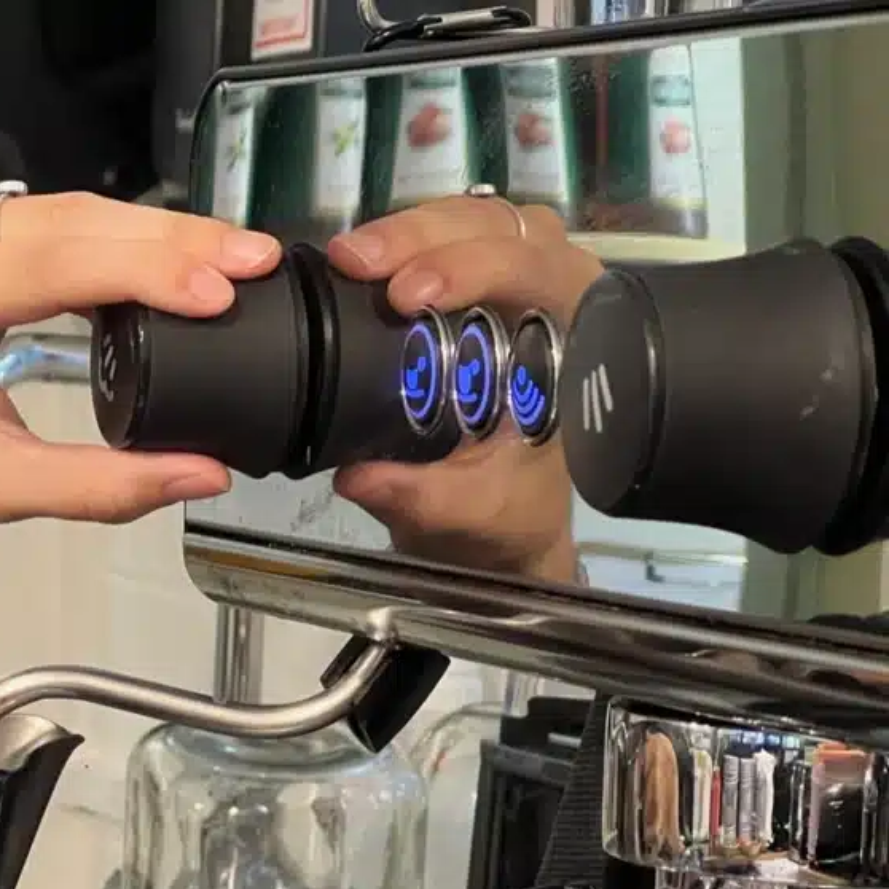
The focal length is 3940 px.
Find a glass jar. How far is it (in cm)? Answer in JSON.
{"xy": [266, 827], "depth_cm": 123.9}
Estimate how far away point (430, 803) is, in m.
1.252
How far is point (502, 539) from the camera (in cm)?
71.9
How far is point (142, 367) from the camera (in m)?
0.745
